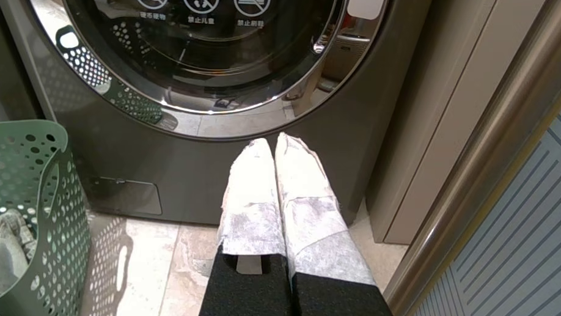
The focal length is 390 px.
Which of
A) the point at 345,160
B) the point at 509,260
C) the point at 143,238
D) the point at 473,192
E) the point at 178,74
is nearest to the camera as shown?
the point at 473,192

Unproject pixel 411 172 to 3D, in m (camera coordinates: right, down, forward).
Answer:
(0.250, 0.026, 0.796)

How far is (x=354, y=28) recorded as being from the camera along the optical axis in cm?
60.8

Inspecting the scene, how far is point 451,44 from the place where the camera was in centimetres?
64.0

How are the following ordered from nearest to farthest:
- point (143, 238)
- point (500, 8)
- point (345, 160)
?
point (500, 8) → point (345, 160) → point (143, 238)

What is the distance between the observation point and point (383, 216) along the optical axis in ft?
2.980

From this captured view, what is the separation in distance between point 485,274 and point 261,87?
44.3cm

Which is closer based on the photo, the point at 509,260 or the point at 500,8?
the point at 509,260

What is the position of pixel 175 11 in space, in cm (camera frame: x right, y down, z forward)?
(-16.0, -22.2, 59.0)

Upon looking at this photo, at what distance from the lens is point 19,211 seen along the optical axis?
825mm

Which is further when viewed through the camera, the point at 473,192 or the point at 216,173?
the point at 216,173

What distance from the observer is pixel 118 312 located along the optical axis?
776 millimetres

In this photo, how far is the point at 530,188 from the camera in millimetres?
305

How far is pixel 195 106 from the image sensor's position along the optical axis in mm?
687

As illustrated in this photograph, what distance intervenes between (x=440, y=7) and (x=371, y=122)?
0.697 ft

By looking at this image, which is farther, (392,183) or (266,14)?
(392,183)

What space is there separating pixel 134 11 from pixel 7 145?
1.319 ft

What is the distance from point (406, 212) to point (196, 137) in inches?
18.59

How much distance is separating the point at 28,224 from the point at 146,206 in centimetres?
26.9

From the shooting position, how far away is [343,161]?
801mm

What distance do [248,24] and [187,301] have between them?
562mm

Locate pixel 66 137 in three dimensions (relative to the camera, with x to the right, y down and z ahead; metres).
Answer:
(-0.389, -0.038, 0.686)

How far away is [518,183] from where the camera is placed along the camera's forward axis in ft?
1.041
